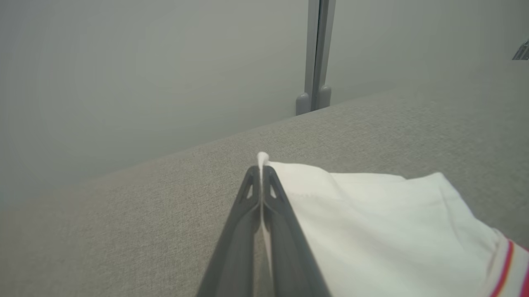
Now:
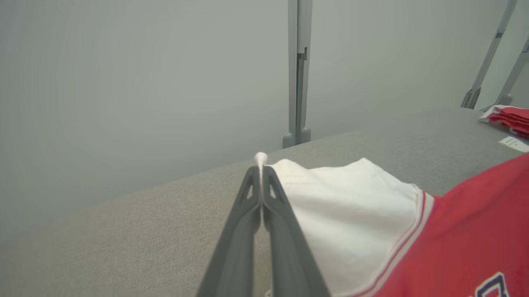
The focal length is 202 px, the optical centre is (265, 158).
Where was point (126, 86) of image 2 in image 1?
[83, 25]
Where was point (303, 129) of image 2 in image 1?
[322, 88]
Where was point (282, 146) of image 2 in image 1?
[295, 109]
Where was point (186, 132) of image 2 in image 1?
[173, 92]
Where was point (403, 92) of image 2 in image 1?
[450, 43]
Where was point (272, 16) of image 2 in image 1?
out of view
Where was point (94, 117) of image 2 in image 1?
[47, 73]
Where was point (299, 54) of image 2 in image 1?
out of view
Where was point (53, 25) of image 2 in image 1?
out of view
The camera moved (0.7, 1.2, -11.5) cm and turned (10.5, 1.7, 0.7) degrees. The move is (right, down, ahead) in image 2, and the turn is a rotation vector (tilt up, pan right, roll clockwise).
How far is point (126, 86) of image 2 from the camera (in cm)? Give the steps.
In image 1: (83, 25)
Lens distortion: too large to triangulate
Depth ≈ 44.9 cm
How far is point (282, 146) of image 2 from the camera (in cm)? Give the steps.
In image 1: (295, 109)
Lens distortion: small
Without the rotation = (295, 109) rotated by (-10.5, -1.7, -0.7) degrees = (288, 147)
Disparity in x = 288 − 282 = 6 px, too small to triangulate
Depth ≈ 71.0 cm
